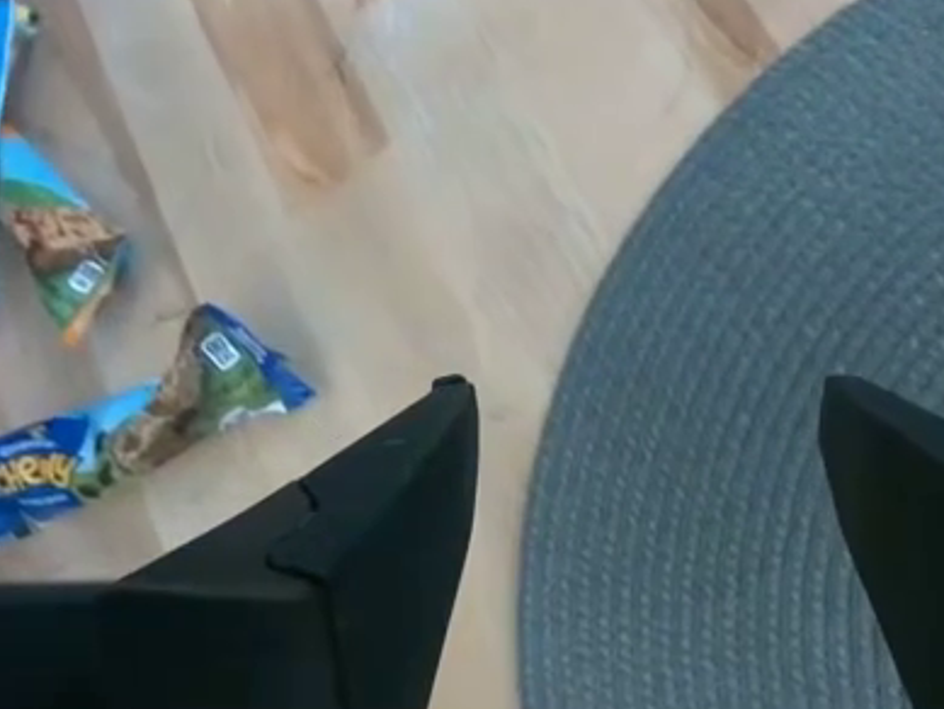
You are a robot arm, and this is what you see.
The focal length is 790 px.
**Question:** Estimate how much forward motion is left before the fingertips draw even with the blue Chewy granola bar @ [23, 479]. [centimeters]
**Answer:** 11.5 cm

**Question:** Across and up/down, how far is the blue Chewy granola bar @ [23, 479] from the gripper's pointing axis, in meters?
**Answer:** 0.191 m left, 0.089 m down

